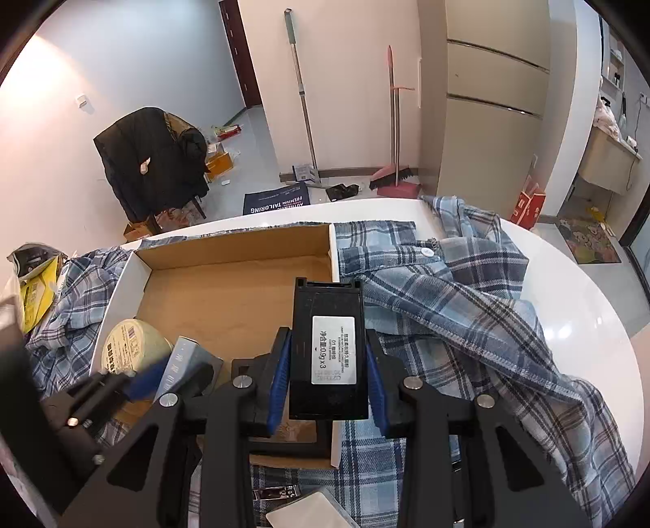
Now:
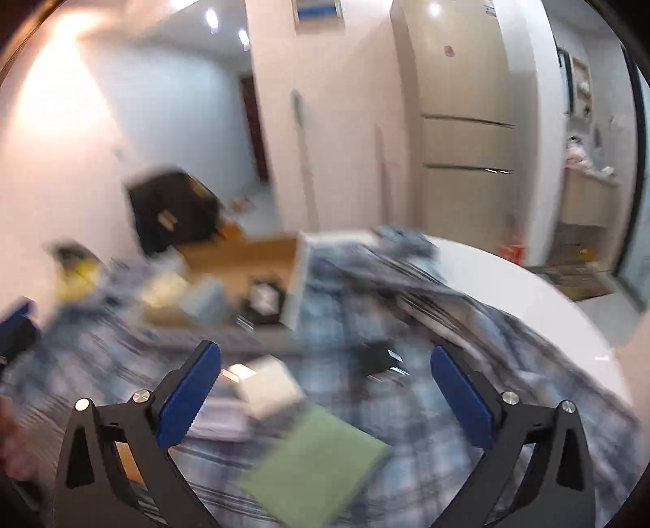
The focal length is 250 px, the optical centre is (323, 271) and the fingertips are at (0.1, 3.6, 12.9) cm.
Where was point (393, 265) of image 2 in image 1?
[487, 303]
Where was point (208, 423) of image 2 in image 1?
out of view
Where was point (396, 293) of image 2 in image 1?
[493, 369]
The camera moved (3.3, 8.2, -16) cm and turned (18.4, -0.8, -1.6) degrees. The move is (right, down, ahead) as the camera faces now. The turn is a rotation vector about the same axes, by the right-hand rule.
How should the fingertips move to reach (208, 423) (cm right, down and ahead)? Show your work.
Same point in image 1: out of view, so can't triangulate
Depth by eye ≈ 17.3 cm
Right of the camera ≈ -10.2 cm
Down from the camera ≈ 13.4 cm
From the fingertips = (right, down, depth) - fingertips = (-10.2, 13.4, 17.3) - (0.1, 3.6, 12.9) = (-10.3, 9.8, 4.4) cm
Between the fingers? no
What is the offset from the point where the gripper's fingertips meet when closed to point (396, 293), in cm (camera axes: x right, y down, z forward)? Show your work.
Same point in image 1: (493, 369)
Lens distortion: large, but it has little effect on this depth
Corrected for the turn = (493, 369) rotated by (-18.4, 0.8, 1.6) degrees = (531, 488)
Disparity in y = 488 - 293 = 195 px
Pixels from centre = 488 - 271 = 217 px
Depth = (focal length * move down - pixels from centre * move ahead) / disparity = (250 * 8.2 - 217 * (-16)) / 195 = (2050 - (-3472)) / 195 = 5522 / 195 = 28.3 cm
Right of the camera ≈ 8.5 cm
Down from the camera ≈ 2.6 cm
From the fingertips = (right, down, depth) - fingertips = (8.5, 2.6, 28.3) - (0.1, 3.6, 12.9) = (8.4, -1.0, 15.4) cm
Between the fingers? no
